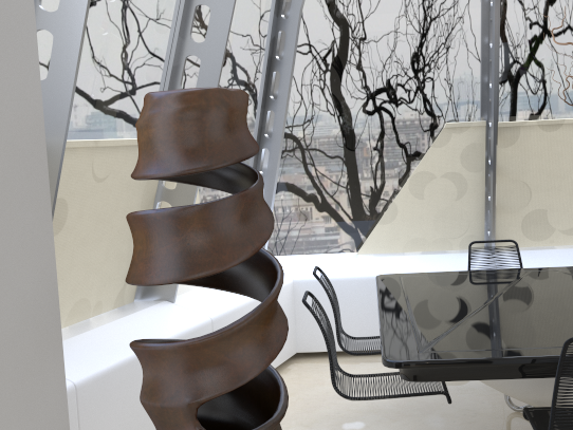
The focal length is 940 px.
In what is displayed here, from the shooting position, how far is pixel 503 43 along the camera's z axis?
697cm

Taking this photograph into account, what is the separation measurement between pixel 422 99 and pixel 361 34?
0.68m

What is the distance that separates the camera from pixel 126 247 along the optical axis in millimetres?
5496

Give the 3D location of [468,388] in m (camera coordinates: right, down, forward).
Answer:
(1.20, 1.14, 6.08)

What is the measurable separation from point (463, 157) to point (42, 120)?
529 centimetres

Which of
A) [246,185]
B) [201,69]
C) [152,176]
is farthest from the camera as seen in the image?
[201,69]

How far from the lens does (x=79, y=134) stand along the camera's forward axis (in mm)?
4831

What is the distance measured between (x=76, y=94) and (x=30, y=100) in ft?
8.15

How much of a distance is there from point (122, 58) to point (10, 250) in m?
3.00

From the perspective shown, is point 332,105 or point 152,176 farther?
point 332,105

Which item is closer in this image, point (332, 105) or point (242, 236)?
point (242, 236)

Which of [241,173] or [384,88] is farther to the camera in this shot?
[384,88]

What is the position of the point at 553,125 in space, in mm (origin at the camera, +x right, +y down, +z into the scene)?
(2021, -679, 7092)

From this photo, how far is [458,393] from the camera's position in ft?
19.6

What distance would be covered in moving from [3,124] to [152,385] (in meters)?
0.97

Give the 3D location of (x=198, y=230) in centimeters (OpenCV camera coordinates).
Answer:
(-25, 5, 269)

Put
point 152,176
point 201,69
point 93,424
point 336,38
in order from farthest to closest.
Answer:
point 336,38, point 201,69, point 93,424, point 152,176

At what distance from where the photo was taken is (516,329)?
13.9 feet

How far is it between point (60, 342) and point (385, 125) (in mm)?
5157

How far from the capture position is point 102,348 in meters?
4.72

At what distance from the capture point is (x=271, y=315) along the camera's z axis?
2.81m

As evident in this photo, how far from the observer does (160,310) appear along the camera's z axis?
18.2 ft

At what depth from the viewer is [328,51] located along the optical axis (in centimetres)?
708
